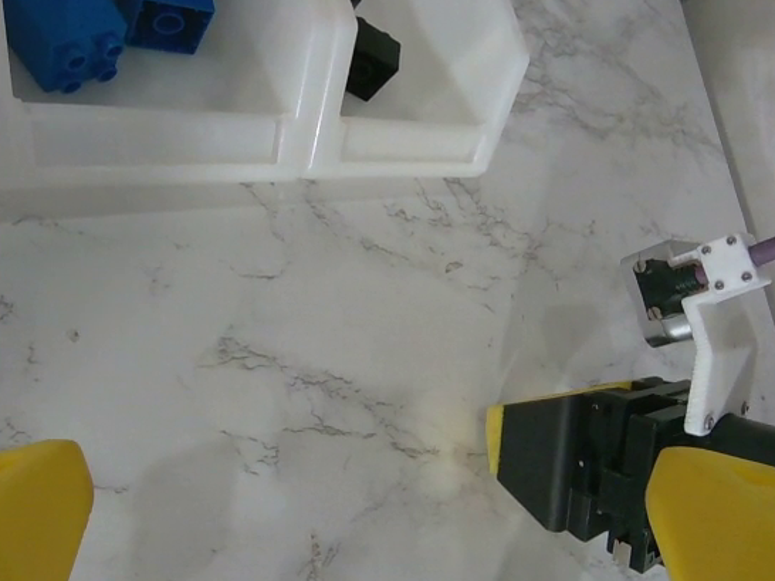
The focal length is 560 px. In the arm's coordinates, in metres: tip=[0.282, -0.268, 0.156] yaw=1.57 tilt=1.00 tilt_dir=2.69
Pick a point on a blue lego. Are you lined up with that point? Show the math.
Blue lego: at (67, 26)
Where the gripper would land if it went straight down: (156, 484)
Offset right in the picture ≈ -0.062 m
Offset up in the picture ≈ 0.159 m
Picture right, in the arm's axes = (cos(yaw), sin(yaw)) = (cos(1.57), sin(1.57)) = (0.001, 1.000)
Picture up, in the arm's axes = (-sin(yaw), cos(yaw)) = (-1.000, 0.001)
Move = offset right * picture right + offset up * picture up = -0.062 * (0.001, 1.000) + 0.159 * (-1.000, 0.001) = (-0.159, -0.062) m
New position = tip + move = (0.282, -0.268) + (-0.159, -0.062) = (0.123, -0.330) m
Distance to move = sqrt((-0.159)^2 + (-0.062)^2) = 0.171 m
Lined up (within 0.02 m)? 0.171 >= 0.02, so no
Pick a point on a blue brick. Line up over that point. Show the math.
Blue brick: at (168, 10)
Where the gripper would land if it went straight down: (156, 484)
Offset right in the picture ≈ -0.028 m (as if seen from straight overhead; perspective puts the point's pixel right of the landing spot)
Offset up in the picture ≈ 0.192 m
Picture right, in the arm's axes = (cos(yaw), sin(yaw)) = (cos(1.57), sin(1.57)) = (0.001, 1.000)
Picture up, in the arm's axes = (-sin(yaw), cos(yaw)) = (-1.000, 0.001)
Move = offset right * picture right + offset up * picture up = -0.028 * (0.001, 1.000) + 0.192 * (-1.000, 0.001) = (-0.192, -0.028) m
New position = tip + move = (0.282, -0.268) + (-0.192, -0.028) = (0.090, -0.296) m
Distance to move = sqrt((-0.192)^2 + (-0.028)^2) = 0.194 m
Lined up before the move (within 0.02 m)? 0.194 >= 0.02, so no
